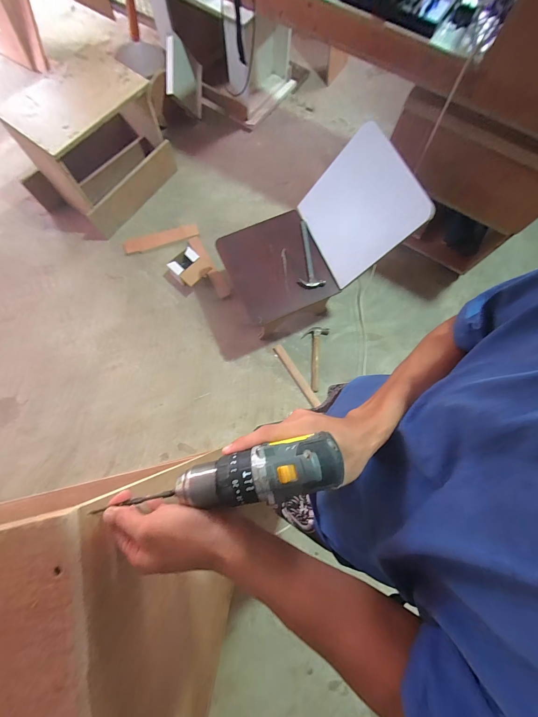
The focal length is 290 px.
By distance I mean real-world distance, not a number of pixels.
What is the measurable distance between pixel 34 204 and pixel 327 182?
172.4cm

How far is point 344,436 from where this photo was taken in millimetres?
317

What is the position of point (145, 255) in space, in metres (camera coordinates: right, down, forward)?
(-0.672, -0.558, 1.575)

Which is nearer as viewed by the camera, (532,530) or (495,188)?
(532,530)

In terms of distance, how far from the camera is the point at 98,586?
0.285 meters

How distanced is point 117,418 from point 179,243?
0.969 m

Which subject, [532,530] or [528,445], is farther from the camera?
[528,445]

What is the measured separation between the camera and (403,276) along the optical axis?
1.703 m

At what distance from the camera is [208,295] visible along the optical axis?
157.8 cm

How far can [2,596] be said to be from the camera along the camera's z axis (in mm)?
250

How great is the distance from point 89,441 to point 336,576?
1388 mm

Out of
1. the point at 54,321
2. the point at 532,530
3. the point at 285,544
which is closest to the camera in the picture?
the point at 532,530

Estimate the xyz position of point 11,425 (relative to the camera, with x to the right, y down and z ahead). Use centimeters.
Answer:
(-125.1, 32.3, 141.2)

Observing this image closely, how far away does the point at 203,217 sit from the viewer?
5.525 ft

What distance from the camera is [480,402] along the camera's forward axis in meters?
0.260

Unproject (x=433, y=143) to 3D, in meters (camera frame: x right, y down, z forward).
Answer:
(0.629, -0.824, 1.113)

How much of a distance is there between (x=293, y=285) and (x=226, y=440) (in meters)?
0.751

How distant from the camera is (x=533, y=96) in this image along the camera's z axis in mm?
972

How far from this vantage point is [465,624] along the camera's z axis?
21.3 centimetres

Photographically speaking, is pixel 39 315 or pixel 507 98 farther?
pixel 39 315

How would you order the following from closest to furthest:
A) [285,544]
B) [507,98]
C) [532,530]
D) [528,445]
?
[532,530] < [528,445] < [285,544] < [507,98]

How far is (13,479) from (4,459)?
11.9 cm

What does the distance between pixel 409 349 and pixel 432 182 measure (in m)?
0.749
